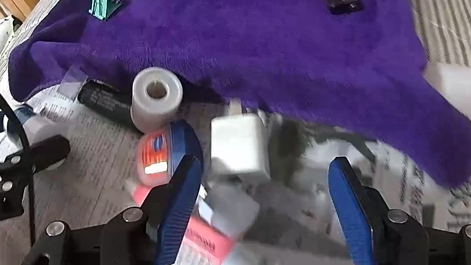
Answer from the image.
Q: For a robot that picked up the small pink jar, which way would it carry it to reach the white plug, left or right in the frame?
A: right
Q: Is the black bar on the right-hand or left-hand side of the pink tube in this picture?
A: left
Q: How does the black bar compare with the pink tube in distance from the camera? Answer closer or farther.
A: farther
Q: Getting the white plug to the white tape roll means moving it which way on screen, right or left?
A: left
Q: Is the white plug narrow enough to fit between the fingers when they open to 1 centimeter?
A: no
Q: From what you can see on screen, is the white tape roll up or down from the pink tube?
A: up
